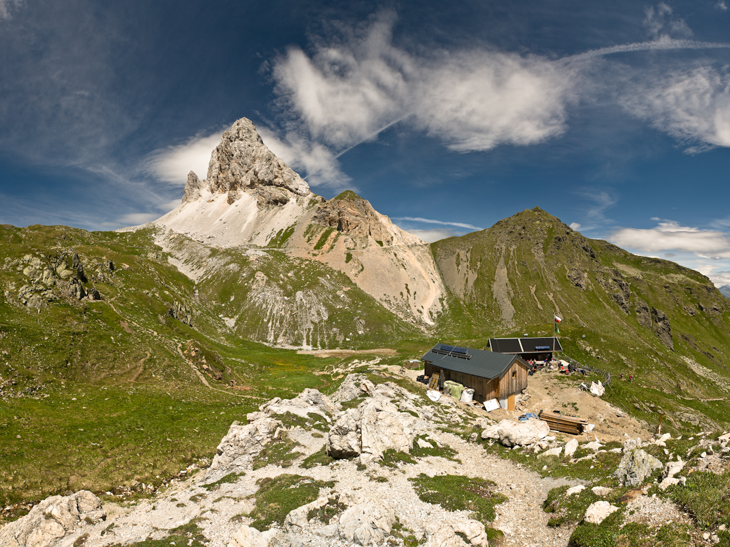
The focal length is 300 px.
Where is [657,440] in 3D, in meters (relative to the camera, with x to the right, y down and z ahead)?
(19.32, 11.16, 20.01)

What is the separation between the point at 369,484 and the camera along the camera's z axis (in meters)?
20.0

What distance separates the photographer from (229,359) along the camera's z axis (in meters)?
61.1

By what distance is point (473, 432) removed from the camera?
29.3m

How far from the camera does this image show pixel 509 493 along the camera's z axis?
63.6 feet

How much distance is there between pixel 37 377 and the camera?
31.0 meters

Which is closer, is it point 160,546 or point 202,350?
point 160,546

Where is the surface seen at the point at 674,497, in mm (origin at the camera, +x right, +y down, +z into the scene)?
(13024, 9492, 12732)

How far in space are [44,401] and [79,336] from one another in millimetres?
12412

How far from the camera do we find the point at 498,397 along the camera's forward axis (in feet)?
141

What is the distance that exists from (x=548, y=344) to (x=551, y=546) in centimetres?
5800

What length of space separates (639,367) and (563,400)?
46417 millimetres

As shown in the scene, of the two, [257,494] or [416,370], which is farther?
[416,370]

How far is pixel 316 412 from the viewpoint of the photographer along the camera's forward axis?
3222cm

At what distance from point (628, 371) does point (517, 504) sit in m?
72.9

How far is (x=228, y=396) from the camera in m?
42.6

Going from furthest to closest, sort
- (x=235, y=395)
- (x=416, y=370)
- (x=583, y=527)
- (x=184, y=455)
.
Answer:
1. (x=416, y=370)
2. (x=235, y=395)
3. (x=184, y=455)
4. (x=583, y=527)

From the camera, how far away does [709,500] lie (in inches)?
458

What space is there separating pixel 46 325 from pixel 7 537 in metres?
31.3

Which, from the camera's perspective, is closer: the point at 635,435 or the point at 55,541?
the point at 55,541

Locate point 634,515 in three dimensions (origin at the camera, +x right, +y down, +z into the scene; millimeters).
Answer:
(11349, 10252, 12742)

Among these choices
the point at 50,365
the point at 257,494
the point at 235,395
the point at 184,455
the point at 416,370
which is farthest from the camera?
the point at 416,370

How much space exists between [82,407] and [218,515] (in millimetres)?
21929
